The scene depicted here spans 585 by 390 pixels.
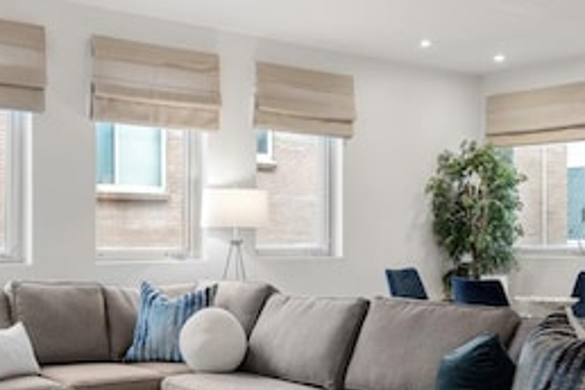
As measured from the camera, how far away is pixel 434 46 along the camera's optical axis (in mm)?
6739

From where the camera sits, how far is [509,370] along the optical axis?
3.03 m

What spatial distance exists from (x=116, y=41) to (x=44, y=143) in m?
0.85

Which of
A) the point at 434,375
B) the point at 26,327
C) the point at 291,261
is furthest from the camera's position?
the point at 291,261

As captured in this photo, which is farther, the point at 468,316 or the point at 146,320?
the point at 146,320

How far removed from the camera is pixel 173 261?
5751mm

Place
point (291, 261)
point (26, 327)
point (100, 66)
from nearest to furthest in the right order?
point (26, 327) < point (100, 66) < point (291, 261)

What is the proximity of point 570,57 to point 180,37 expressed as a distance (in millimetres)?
3365

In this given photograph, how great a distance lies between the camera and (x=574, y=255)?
7232 millimetres

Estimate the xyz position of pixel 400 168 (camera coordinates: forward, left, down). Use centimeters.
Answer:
(729, -91, -22)

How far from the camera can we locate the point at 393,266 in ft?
23.6

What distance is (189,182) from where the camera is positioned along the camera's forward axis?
6.00 m

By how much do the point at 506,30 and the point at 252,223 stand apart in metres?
2.34

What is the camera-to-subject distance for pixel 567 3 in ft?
18.1

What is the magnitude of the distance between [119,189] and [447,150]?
3301mm

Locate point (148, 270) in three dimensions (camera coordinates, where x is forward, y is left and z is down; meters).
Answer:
(5.58, 0.98, 0.52)

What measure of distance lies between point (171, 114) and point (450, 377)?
3244mm

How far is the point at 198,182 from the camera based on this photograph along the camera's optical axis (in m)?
6.01

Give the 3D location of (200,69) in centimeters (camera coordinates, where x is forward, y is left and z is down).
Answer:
(590, 66, -89)

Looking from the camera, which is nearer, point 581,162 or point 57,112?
point 57,112

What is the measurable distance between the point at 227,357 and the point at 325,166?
2794 mm

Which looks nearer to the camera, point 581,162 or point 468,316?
point 468,316

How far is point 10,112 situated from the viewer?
16.8 ft
